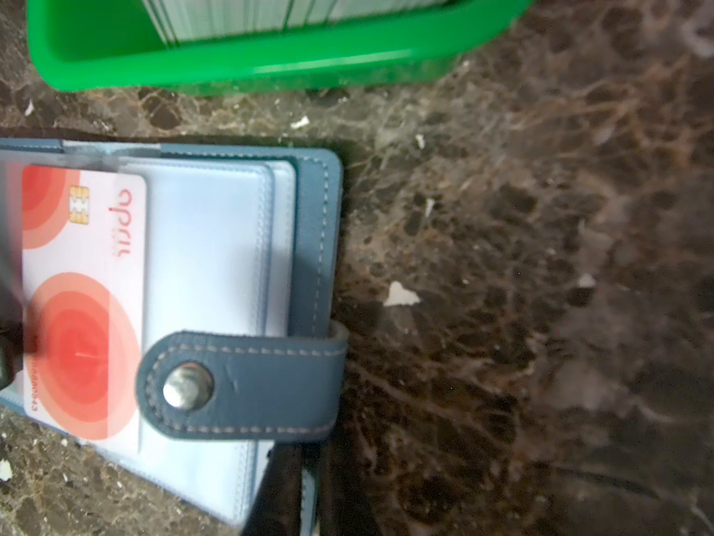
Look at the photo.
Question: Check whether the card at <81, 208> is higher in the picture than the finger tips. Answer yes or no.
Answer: Yes.

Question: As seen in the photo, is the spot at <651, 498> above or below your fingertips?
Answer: The spot at <651, 498> appears below the fingertips in the photo.

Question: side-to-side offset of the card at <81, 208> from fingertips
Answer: Laterally, the card at <81, 208> lies away from the gripper tips by 7cm left.

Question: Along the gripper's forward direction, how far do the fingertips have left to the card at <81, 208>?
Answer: Counting only the direction the gripper points, the card at <81, 208> is ahead of the jaw tips by 4cm.

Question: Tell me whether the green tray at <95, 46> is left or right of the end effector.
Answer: Measured against the claw, the green tray at <95, 46> lies left.

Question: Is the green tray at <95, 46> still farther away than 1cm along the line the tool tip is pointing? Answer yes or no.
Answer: yes

